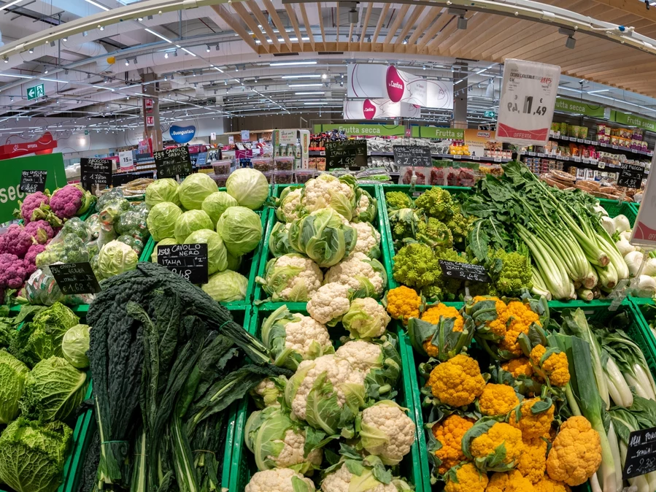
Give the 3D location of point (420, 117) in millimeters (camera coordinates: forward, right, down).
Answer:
(18755, 4480, -6123)

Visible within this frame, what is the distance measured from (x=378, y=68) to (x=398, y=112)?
4.57 feet

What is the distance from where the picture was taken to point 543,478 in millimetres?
1412

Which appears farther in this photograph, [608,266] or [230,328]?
[608,266]

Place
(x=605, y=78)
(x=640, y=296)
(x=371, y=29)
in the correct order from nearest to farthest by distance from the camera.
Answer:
(x=640, y=296)
(x=605, y=78)
(x=371, y=29)

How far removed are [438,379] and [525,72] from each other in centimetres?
180

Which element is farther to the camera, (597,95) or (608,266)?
(597,95)

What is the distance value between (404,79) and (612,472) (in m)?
9.51

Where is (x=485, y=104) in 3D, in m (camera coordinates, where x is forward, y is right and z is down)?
(17.12, 7.01, -6.29)

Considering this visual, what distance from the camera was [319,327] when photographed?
175cm

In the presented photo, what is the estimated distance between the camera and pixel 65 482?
5.12ft

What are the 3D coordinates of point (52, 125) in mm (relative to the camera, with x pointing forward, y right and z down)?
(22655, -14574, -6441)

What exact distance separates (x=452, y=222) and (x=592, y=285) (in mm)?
829

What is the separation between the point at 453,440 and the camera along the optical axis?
143 centimetres

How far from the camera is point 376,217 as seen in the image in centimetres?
254

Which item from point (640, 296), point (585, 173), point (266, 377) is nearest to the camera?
point (266, 377)

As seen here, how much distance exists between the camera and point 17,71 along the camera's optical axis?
1396 cm

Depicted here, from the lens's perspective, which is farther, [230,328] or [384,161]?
[384,161]

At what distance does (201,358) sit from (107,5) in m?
9.00

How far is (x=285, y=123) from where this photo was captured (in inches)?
940

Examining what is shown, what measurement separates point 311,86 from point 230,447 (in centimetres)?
1579

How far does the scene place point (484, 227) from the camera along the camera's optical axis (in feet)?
7.63

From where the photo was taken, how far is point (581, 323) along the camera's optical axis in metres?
1.83
